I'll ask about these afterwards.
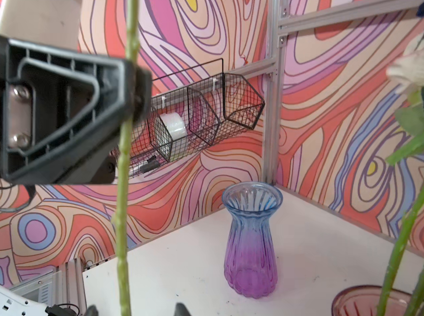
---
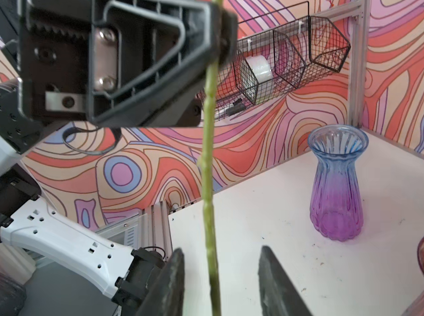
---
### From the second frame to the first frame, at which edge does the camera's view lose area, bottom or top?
Bottom

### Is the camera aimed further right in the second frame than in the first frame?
No

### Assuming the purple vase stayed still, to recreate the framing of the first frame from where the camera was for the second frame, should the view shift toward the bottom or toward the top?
Toward the top

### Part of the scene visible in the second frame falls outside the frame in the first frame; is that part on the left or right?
Left

